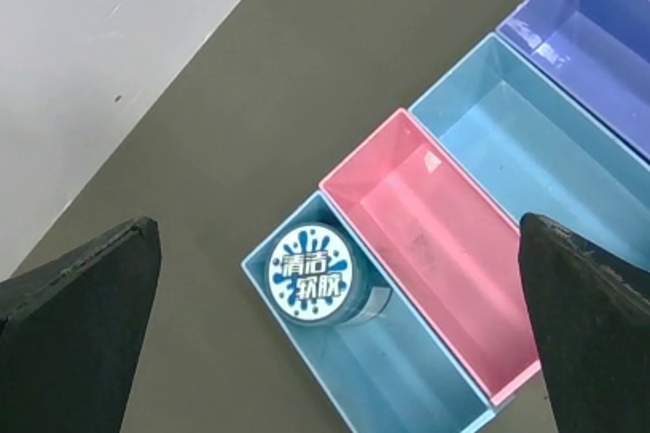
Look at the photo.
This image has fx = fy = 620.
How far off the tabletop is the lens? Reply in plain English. The camera is at 43.7 centimetres.
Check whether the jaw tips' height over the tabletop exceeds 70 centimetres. No
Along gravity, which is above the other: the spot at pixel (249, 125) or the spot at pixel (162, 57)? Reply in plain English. The spot at pixel (162, 57) is higher.
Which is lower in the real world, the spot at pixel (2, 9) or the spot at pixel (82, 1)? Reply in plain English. The spot at pixel (82, 1) is lower.
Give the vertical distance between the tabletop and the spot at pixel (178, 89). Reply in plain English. It's 0.0 centimetres up.
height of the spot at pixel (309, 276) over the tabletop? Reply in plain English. Its height is 7.4 centimetres.
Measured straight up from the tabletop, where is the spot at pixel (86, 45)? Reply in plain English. It's 9.8 centimetres up.
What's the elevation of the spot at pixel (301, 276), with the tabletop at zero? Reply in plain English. Its height is 7.4 centimetres.
